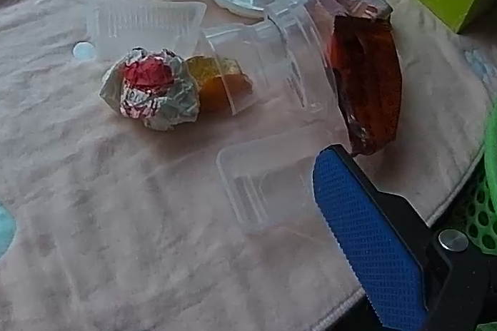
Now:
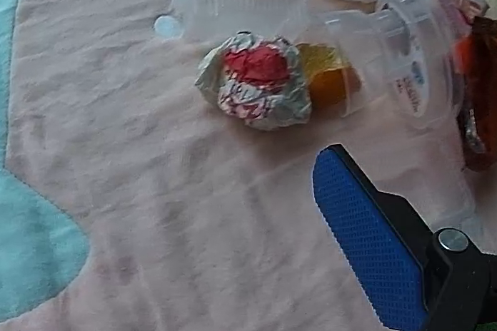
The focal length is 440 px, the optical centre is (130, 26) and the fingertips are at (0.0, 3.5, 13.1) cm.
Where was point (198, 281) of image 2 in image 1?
[104, 253]
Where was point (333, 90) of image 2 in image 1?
[220, 92]
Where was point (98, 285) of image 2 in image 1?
[22, 257]
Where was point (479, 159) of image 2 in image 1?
[366, 144]
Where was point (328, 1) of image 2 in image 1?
[230, 19]
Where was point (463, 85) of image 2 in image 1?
[335, 78]
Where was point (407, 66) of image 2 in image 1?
[288, 67]
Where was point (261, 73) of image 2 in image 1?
[148, 80]
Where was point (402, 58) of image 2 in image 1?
[284, 60]
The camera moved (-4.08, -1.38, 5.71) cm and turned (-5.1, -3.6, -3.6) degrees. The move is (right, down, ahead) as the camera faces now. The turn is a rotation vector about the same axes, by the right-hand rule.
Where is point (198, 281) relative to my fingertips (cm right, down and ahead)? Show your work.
Match in image 1: (104, 253)
Lens distortion: too large to triangulate
Depth ≈ 18.8 cm
Right of the camera ≈ 3.3 cm
Down from the camera ≈ 12.5 cm
From the fingertips = (right, down, depth) − fingertips = (3.3, 12.5, 18.8) − (0.0, 3.5, 13.1) = (3.3, 9.0, 5.7) cm
Would the fingertips close on that exact spot? no
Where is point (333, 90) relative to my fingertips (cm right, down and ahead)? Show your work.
Match in image 1: (220, 92)
Lens distortion: too large to triangulate
Depth ≈ 24.6 cm
Right of the camera ≈ 12.4 cm
Down from the camera ≈ 3.9 cm
From the fingertips = (right, down, depth) − fingertips = (12.4, 3.9, 24.6) − (0.0, 3.5, 13.1) = (12.4, 0.4, 11.5) cm
Would the fingertips close on that exact spot? no
